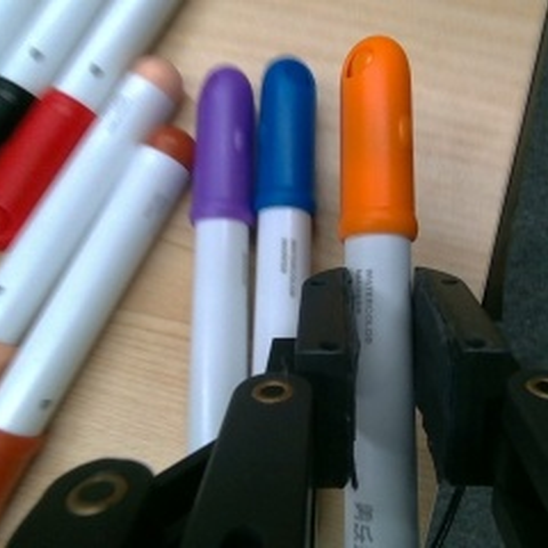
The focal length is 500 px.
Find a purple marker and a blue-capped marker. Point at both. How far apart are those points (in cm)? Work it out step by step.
Purple marker: pixel (222, 213), depth ≈ 13.2 cm
Blue-capped marker: pixel (286, 126), depth ≈ 13.5 cm
Difference in the image plane ≈ 2.9 cm
Depth difference = 13.5 - 13.2 = 0.3 cm
Straight-line distance = √(difference in the image plane² + depth difference²) = √(2.9² + 0.3²) = 2.9 cm
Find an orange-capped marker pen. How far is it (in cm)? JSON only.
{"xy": [375, 222], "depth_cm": 9.5}
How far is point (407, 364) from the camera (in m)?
0.093
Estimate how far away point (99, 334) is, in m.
0.135
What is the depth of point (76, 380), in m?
0.137
